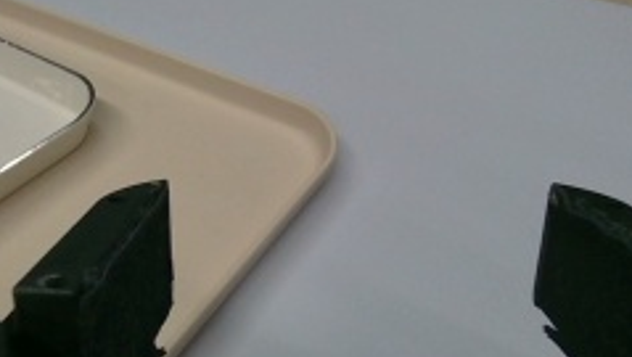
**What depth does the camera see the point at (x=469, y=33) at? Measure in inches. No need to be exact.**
About 14in

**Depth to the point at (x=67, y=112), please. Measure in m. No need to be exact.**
About 0.27m

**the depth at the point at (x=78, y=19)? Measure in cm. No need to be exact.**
About 32cm

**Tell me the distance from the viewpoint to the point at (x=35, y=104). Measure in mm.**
About 278mm

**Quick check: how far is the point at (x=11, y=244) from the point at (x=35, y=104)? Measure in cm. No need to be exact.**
About 9cm

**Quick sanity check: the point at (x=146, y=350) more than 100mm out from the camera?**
No

